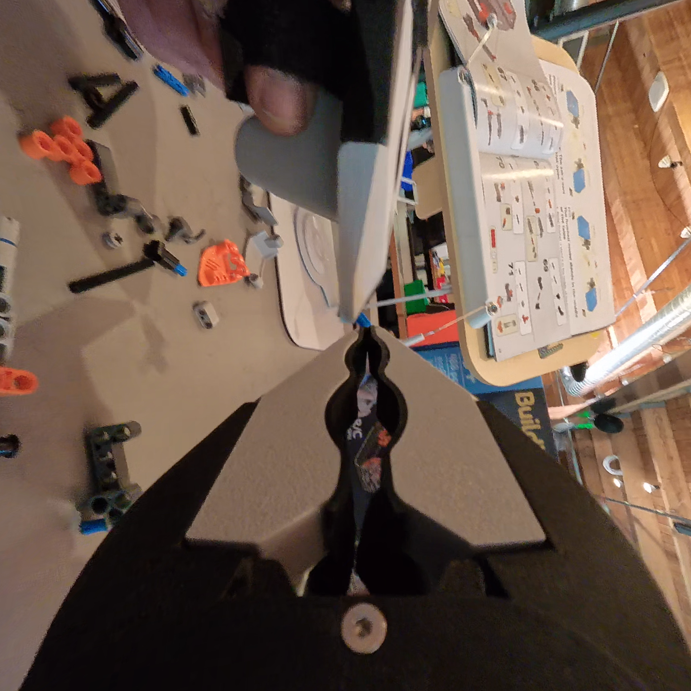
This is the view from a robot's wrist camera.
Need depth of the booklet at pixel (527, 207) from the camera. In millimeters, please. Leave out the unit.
364

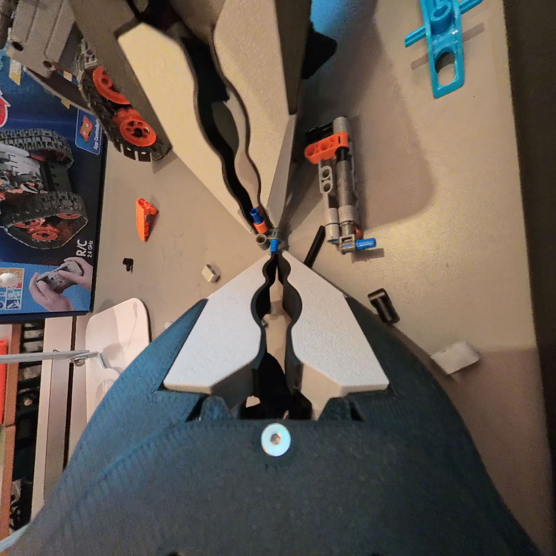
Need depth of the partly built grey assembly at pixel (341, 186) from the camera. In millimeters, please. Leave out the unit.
119

